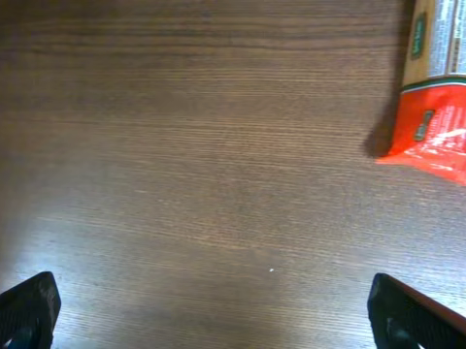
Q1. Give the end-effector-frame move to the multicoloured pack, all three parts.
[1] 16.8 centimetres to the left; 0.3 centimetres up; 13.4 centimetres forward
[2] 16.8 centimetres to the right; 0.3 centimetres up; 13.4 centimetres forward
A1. 2

